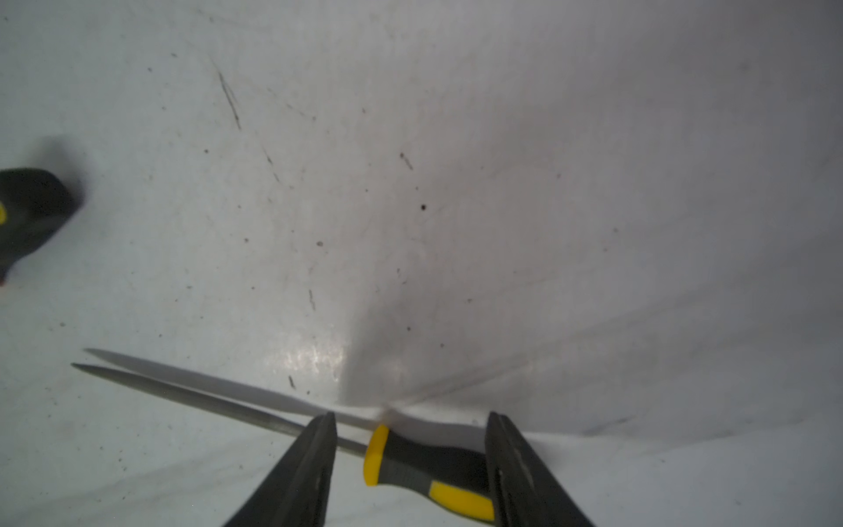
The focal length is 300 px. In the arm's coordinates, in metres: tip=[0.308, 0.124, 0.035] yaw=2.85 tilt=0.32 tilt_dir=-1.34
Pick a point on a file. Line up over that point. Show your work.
File: pixel (424, 460)
Going straight down, the gripper lands at: (423, 390)
Gap right in the image ≈ 0.001 m
Gap up in the image ≈ -0.024 m
Image right, in the arm's axes = (cos(yaw), sin(yaw)) = (cos(2.85), sin(2.85)) = (-0.958, 0.287)
Image up, in the arm's axes = (-sin(yaw), cos(yaw)) = (-0.287, -0.958)
Move = gap right × image right + gap up × image up = 0.001 × (-0.958, 0.287) + (-0.024) × (-0.287, -0.958) = (0.006, 0.023) m
Target = tip + move = (0.308, 0.124) + (0.006, 0.023) = (0.314, 0.147) m
Length of the move = √(0.006² + 0.023²) = 0.024 m
Lined up already (within 0.02 m)? 0.024 ≥ 0.02, so no
